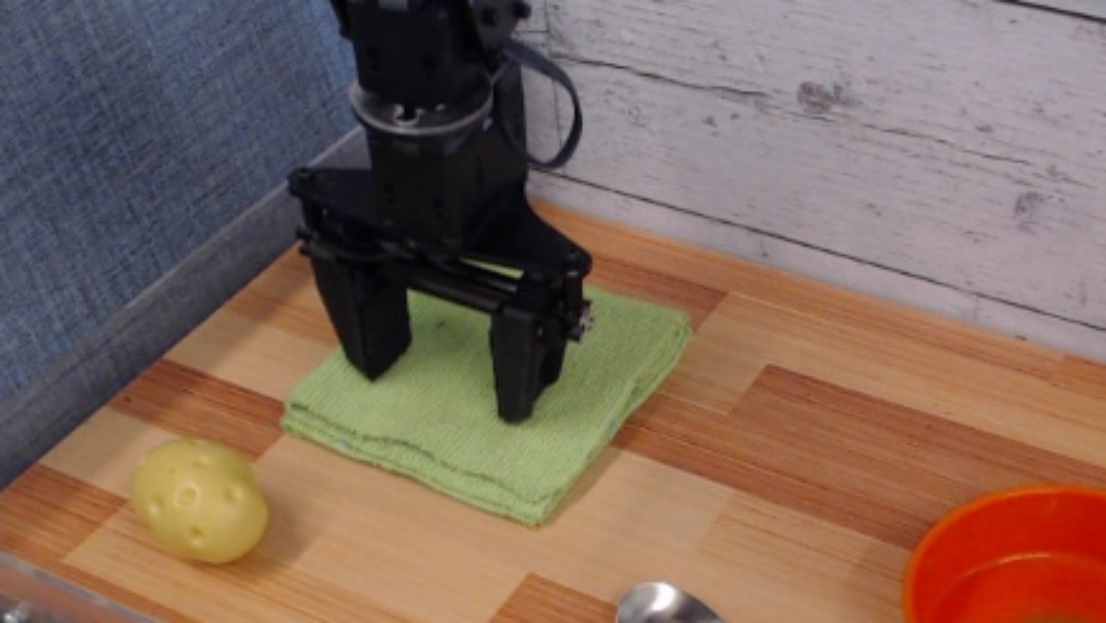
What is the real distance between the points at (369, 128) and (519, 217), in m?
0.058
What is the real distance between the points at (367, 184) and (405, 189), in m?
0.035
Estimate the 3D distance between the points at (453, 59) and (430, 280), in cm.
8.4
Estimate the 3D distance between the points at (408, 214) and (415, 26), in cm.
6.4
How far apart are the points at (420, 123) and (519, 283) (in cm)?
6.8
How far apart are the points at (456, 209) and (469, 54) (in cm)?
4.6
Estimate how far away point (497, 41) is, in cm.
43.0
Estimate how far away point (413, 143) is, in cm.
44.0
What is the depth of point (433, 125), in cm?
42.7
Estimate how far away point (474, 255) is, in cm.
46.3
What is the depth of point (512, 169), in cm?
47.9
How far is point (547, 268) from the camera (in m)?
0.460
